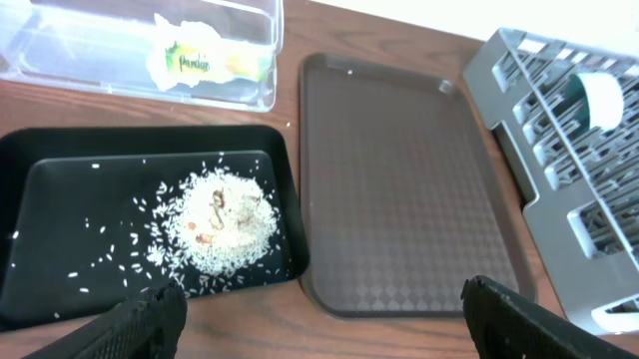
Query: What about the black tray @ (58, 192), within 80 centimeters of the jaw tips? (Y/N)
Result: Y
Query: After going 10 centimeters forward, am I still short of the brown tray @ (411, 230)? (Y/N)
Result: Y
Query: Which way is the brown tray @ (411, 230) from the gripper, left or right?
Result: Right
